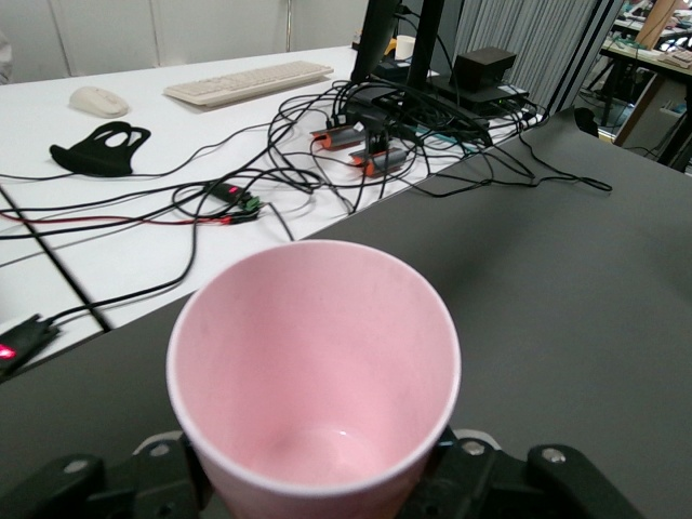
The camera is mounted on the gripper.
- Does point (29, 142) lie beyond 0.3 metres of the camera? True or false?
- true
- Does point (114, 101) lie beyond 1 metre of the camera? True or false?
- false
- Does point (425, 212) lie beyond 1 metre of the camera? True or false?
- false
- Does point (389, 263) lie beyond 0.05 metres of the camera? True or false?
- true
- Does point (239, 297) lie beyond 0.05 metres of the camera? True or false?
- true
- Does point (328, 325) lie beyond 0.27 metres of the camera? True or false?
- false
